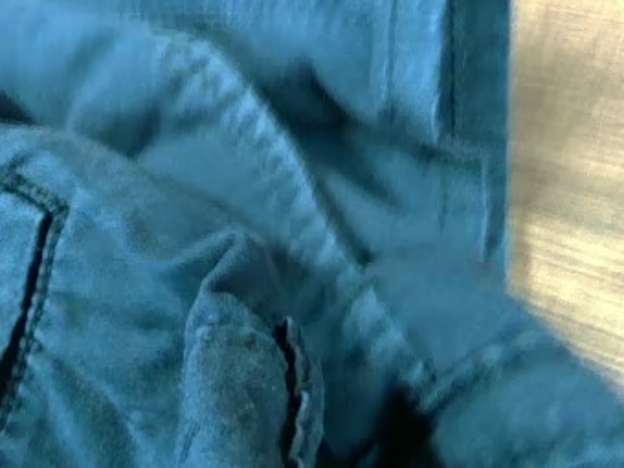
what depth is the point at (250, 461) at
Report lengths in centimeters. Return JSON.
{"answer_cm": 7.4}
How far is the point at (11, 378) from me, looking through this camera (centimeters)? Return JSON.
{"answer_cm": 11.0}
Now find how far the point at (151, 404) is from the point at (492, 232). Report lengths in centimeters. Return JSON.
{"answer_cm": 8.1}
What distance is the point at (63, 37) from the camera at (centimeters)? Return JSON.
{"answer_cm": 13.3}
